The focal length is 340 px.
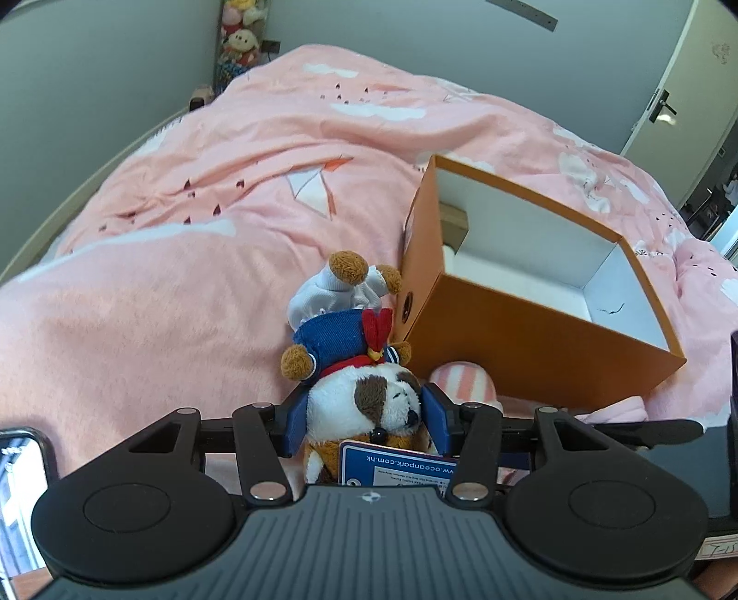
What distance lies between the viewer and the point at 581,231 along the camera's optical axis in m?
0.384

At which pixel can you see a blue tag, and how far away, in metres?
(396,466), 0.102 metres

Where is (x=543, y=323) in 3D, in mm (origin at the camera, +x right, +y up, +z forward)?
(126, -12, 228)

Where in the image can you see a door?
(669,93)

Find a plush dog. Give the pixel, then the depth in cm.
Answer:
(364,393), 12.7 cm

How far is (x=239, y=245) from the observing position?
232 mm

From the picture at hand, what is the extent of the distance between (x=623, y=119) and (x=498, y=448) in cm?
242.5

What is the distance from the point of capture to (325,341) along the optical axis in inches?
5.64

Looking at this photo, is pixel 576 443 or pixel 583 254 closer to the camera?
pixel 576 443

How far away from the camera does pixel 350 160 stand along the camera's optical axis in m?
0.426

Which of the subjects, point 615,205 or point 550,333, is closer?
point 550,333

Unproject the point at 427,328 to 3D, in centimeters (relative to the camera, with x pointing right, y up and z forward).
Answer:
(4.2, -1.6, 24.9)

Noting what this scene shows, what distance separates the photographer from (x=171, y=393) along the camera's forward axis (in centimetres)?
13.8

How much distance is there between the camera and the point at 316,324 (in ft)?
0.473

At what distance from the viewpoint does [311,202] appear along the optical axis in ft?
1.151

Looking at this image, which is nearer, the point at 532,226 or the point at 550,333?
the point at 550,333

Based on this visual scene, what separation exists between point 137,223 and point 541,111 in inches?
84.66

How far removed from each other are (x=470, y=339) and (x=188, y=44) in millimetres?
2004

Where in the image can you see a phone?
(23, 461)

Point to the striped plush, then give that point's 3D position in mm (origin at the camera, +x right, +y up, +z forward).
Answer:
[461,383], at (66, -55, 238)

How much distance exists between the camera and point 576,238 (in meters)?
0.395

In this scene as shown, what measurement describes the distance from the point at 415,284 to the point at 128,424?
0.222 metres

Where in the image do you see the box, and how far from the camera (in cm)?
(506, 333), 24.1 cm
